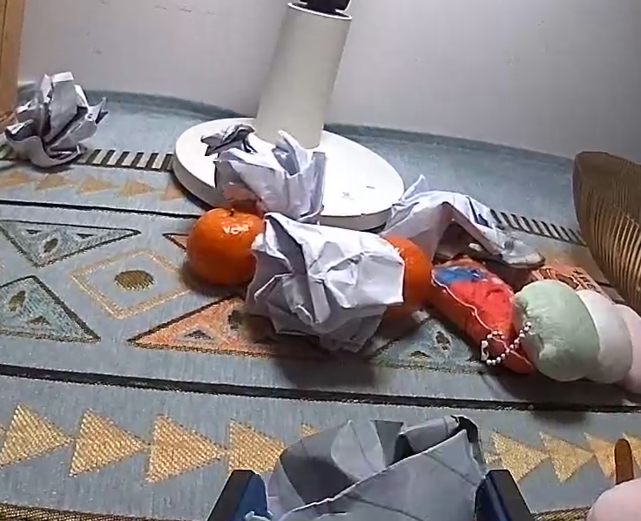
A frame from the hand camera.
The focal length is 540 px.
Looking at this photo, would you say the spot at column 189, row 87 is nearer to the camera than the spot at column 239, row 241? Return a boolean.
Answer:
false
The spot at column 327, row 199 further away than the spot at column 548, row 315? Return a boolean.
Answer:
true
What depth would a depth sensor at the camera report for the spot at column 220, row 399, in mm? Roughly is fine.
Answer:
193 mm
